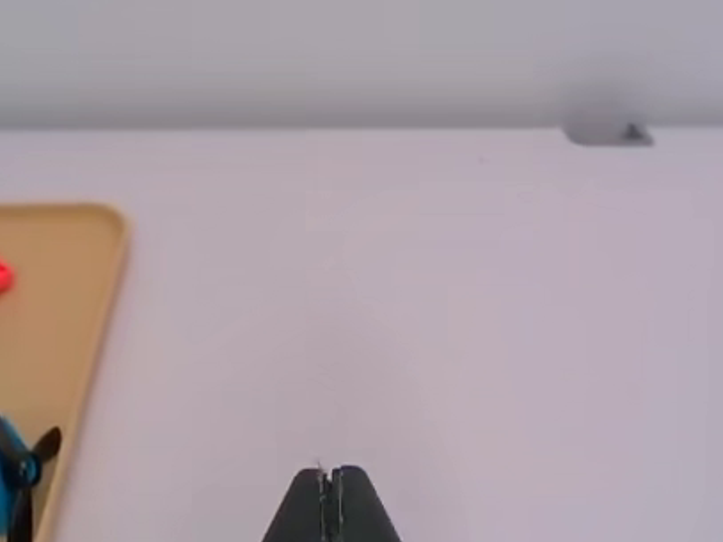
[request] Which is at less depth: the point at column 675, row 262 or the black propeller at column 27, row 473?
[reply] The black propeller at column 27, row 473
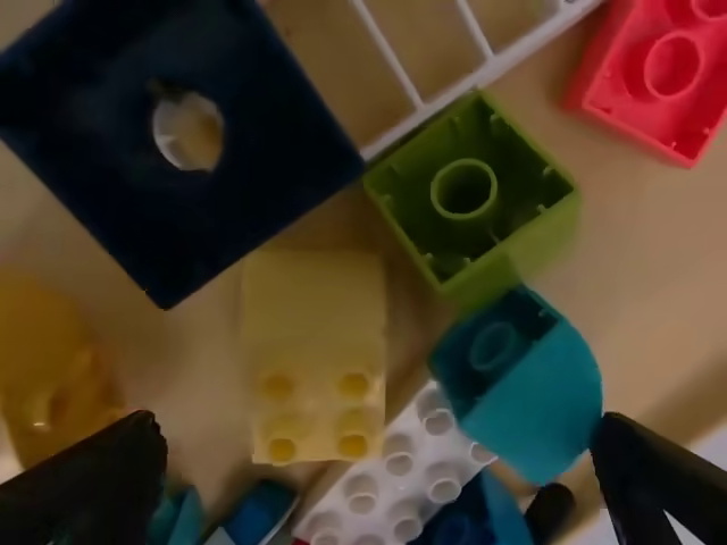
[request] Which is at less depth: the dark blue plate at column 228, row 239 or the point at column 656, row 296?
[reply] The dark blue plate at column 228, row 239
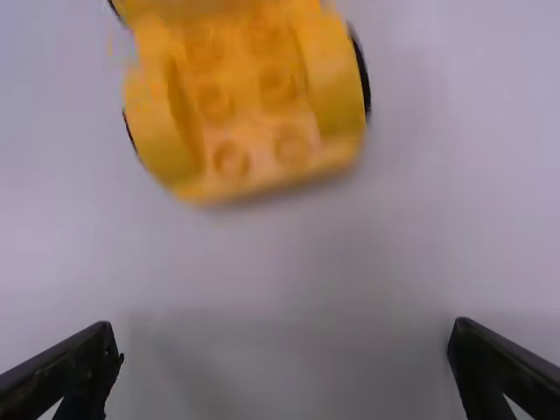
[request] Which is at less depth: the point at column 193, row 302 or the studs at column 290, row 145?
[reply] The studs at column 290, row 145
